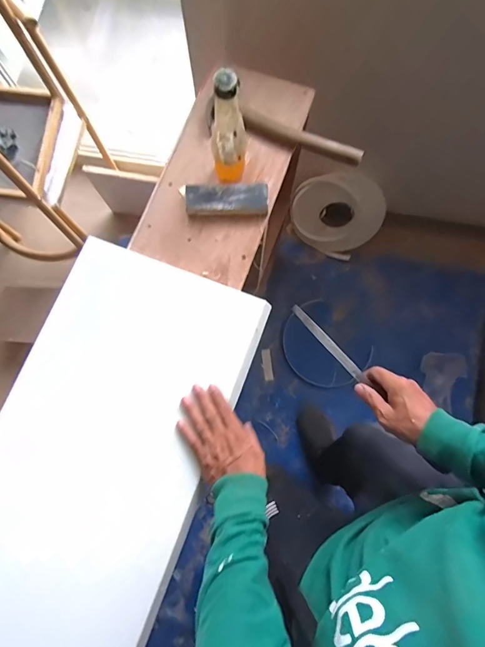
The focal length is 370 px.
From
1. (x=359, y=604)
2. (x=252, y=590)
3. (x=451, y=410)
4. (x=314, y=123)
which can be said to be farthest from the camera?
(x=314, y=123)

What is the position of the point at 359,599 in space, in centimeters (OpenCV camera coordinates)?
(10.4, 24.6, 32.9)

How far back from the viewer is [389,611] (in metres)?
0.301

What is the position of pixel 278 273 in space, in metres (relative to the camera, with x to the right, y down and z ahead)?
(0.143, -0.198, 1.469)

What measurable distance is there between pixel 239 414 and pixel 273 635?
967 mm

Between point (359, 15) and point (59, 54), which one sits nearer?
point (359, 15)

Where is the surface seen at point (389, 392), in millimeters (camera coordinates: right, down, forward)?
(199, 93, 502)

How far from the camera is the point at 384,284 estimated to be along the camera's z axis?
1502mm

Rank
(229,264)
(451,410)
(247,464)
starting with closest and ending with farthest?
(247,464) → (229,264) → (451,410)

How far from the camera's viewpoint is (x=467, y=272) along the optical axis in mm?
1424

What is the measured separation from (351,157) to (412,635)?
2.121ft

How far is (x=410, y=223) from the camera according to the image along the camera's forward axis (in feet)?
4.741

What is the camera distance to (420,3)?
3.205 ft

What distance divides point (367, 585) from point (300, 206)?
1.223 meters

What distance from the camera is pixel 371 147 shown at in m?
1.463

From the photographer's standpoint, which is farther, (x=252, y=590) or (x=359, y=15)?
(x=359, y=15)

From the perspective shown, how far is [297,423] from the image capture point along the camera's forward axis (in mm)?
1352

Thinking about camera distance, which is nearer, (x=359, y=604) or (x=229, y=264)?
(x=359, y=604)

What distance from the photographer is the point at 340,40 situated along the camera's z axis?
1.172 meters

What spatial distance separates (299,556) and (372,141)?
4.713 ft

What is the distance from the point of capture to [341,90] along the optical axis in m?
1.325

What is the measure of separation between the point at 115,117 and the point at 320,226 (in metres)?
0.993

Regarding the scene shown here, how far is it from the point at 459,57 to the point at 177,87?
1.136m
